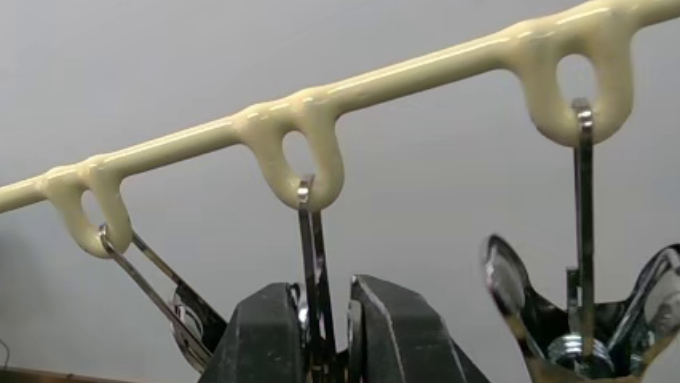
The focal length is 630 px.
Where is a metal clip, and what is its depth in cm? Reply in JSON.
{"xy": [589, 351], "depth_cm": 11.6}
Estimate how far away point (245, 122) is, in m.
0.110
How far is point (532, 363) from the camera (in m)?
0.123
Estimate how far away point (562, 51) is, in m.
0.099
